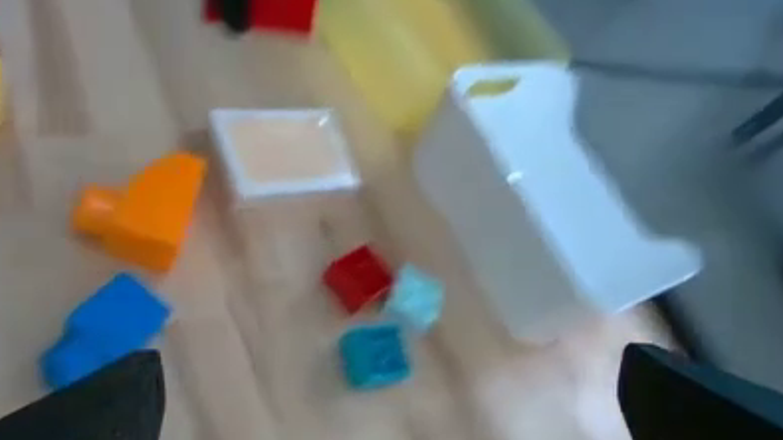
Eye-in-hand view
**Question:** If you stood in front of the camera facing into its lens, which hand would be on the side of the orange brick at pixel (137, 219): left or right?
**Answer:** Right

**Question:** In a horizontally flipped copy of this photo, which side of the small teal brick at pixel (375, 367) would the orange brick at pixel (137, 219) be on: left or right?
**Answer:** Right

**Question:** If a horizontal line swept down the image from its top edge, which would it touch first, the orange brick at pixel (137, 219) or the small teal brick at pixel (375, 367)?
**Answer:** The orange brick

